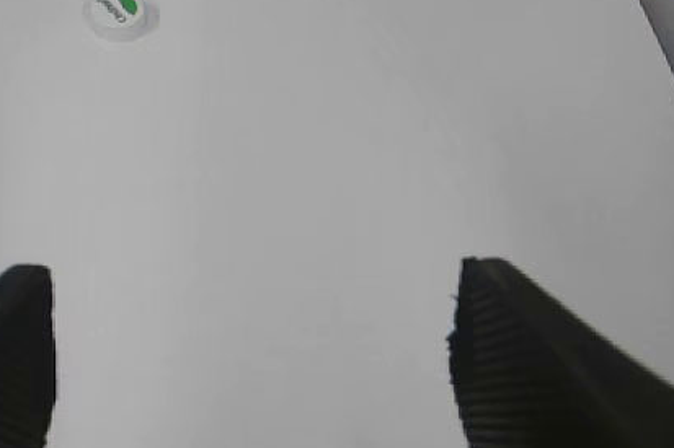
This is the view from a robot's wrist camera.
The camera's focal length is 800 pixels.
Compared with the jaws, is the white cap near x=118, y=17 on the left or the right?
left

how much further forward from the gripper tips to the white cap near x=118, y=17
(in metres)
0.35 metres

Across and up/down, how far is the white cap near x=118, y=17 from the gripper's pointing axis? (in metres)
0.07 metres left; 0.04 metres down

